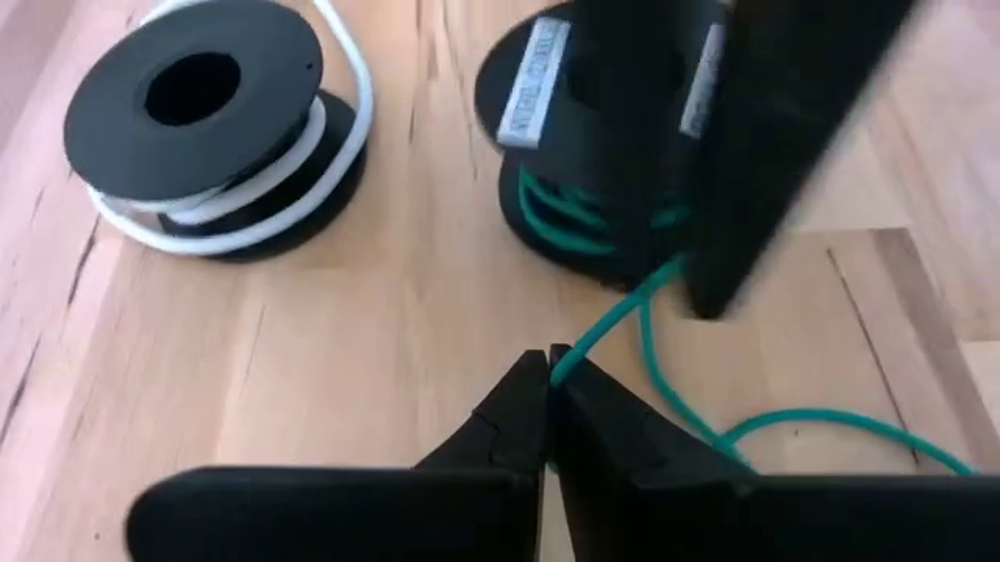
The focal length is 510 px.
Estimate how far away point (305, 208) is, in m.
0.142
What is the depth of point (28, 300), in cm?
14.6
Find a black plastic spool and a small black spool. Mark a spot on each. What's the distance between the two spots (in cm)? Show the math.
Black plastic spool: at (189, 106), depth: about 13.6 cm
Small black spool: at (564, 163), depth: about 10.2 cm
Offset in the image plane: about 10.0 cm
Depth offset = 13.6 - 10.2 = 3.4 cm
Total distance = sqrt(offset in the image plane^2 + depth offset^2) = sqrt(10.0^2 + 3.4^2) = 10.6 cm
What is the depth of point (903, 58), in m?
0.152
